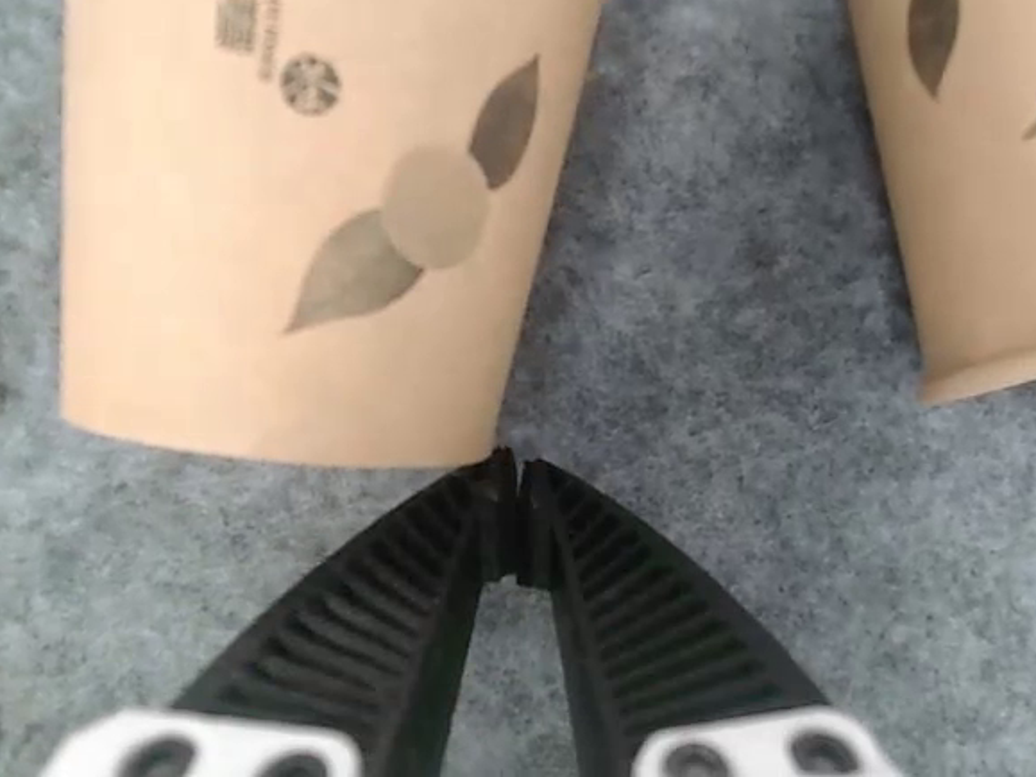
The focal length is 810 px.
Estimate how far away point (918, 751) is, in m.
0.137
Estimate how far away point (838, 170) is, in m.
0.146
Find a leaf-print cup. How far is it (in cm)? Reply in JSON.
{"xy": [321, 110], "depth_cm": 8.4}
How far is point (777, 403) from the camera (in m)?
0.141
